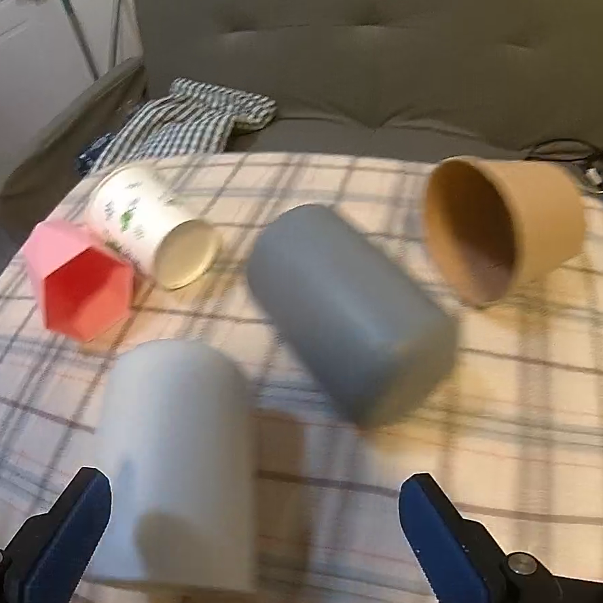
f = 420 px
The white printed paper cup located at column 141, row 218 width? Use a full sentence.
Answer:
The width of the white printed paper cup located at column 141, row 218 is 0.050 m.
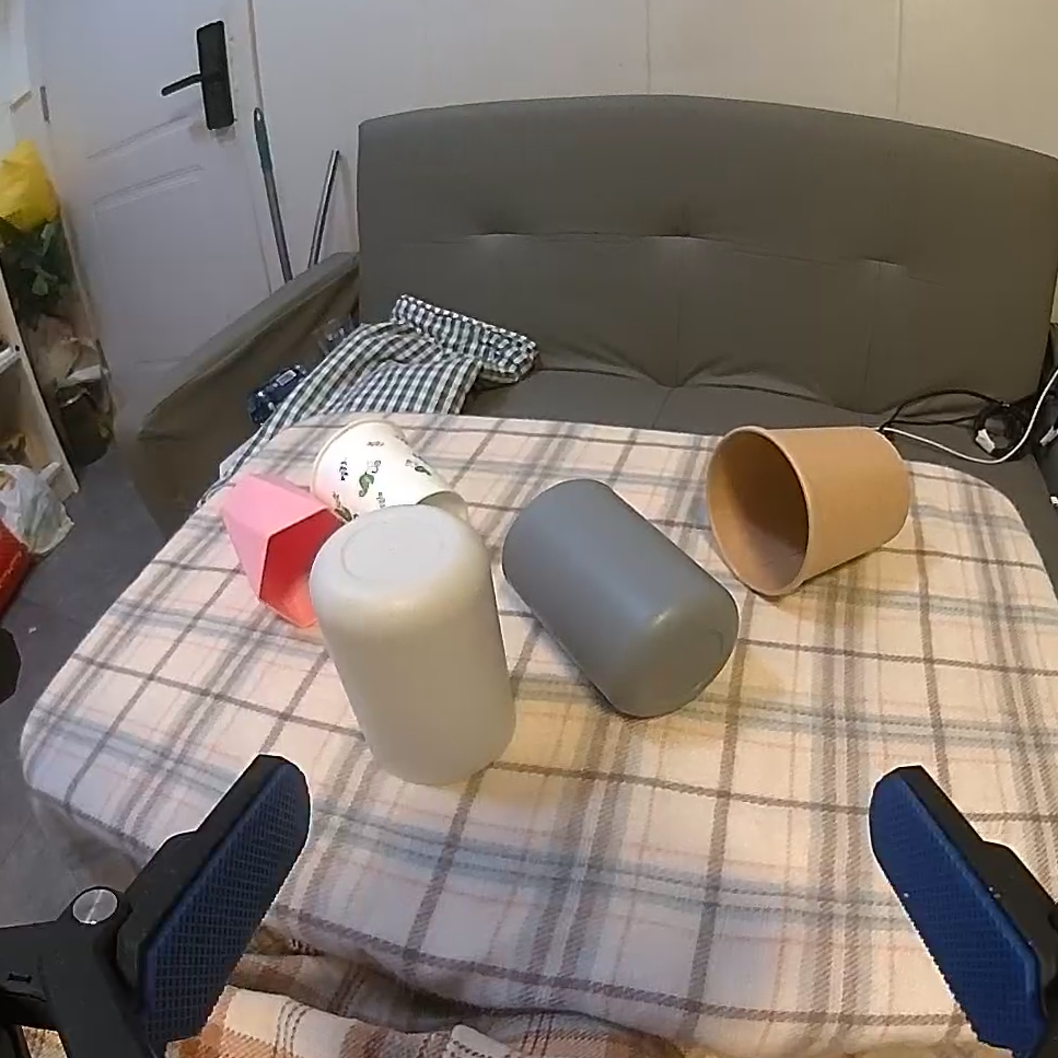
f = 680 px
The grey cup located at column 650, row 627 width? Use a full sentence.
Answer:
The width of the grey cup located at column 650, row 627 is 0.066 m.
